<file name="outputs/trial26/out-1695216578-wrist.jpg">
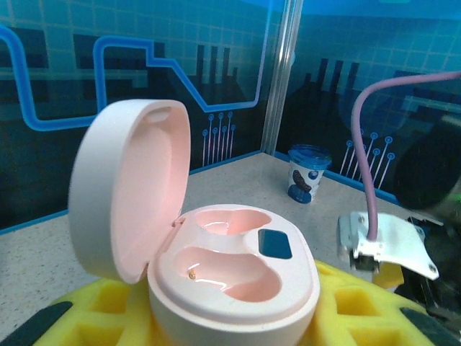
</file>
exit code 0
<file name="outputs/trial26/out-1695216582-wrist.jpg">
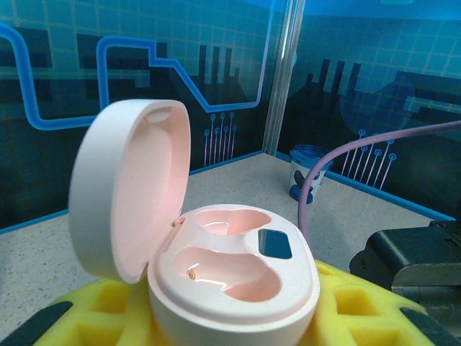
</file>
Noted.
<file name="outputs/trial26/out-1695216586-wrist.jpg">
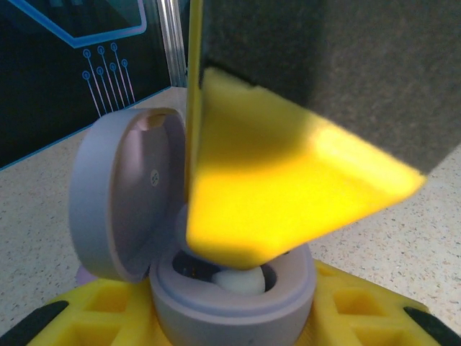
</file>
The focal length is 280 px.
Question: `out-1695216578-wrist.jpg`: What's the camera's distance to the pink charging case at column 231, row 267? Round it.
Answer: 7 cm

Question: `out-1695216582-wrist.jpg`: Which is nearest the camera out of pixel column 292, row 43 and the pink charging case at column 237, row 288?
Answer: the pink charging case at column 237, row 288

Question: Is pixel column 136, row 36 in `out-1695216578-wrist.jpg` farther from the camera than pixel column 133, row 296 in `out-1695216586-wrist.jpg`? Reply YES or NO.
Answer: YES

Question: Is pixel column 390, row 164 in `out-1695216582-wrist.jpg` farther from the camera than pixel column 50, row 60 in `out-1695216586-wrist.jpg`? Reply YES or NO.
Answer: YES

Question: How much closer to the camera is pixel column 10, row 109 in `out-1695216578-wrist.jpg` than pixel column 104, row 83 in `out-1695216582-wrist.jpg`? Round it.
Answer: 9 cm

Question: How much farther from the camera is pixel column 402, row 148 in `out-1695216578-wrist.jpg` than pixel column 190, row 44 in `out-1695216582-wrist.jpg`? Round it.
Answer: 10 cm

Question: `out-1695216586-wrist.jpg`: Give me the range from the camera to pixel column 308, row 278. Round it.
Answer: 6 cm

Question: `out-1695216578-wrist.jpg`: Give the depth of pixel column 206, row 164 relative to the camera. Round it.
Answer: 78 cm

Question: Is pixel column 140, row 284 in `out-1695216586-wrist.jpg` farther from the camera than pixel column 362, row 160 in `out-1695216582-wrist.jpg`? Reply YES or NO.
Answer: NO

